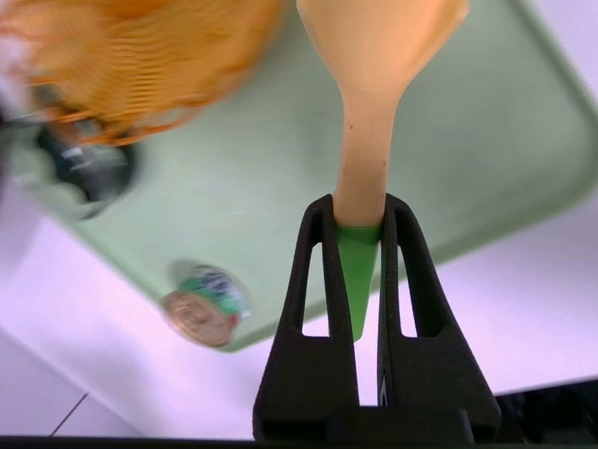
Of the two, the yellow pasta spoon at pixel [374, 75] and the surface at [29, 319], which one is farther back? the surface at [29, 319]
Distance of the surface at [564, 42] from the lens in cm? 16.7 cm
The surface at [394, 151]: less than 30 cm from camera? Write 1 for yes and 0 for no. 1
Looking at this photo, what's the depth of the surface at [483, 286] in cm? 25.7 cm
